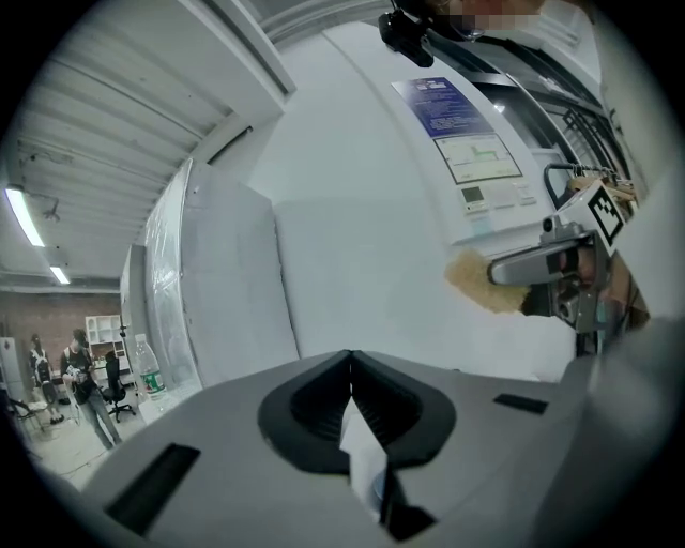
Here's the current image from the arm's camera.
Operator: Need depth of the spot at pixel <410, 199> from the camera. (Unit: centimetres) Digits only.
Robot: 48.9
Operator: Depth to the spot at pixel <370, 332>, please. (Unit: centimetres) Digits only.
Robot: 50.1
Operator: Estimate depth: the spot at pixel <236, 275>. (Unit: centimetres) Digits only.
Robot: 37.8
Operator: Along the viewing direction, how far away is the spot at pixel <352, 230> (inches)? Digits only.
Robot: 21.1
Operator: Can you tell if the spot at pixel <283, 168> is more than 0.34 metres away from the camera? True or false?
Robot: True
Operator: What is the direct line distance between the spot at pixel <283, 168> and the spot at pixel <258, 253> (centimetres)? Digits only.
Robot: 45.2
